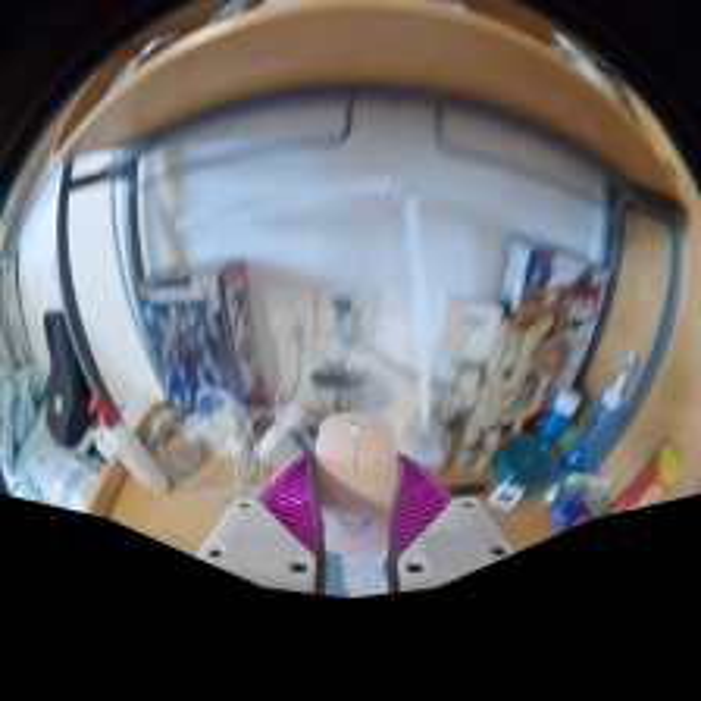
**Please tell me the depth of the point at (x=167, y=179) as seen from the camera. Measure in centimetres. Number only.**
32.6

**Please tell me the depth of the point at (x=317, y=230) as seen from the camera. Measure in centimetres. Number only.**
37.9

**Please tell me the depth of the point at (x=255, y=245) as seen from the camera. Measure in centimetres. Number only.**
39.4

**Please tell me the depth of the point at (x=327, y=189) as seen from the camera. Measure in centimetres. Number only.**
27.6

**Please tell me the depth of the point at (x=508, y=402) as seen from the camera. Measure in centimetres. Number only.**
33.5

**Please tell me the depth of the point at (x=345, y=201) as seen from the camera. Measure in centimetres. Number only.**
35.5

